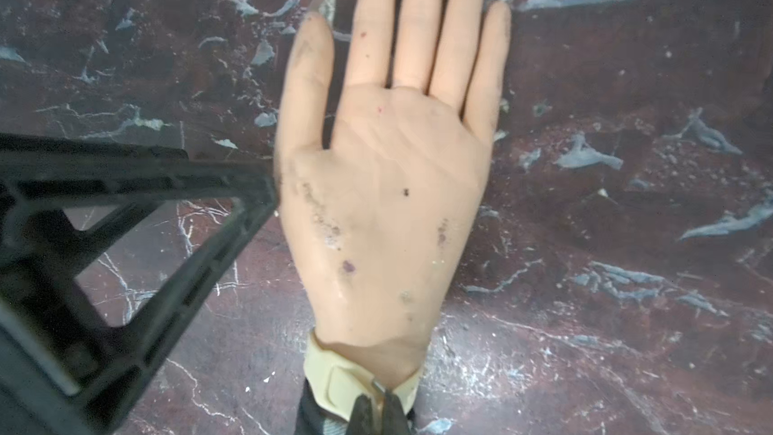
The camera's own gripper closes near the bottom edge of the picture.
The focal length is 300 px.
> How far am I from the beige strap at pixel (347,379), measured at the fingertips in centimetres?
1.9cm
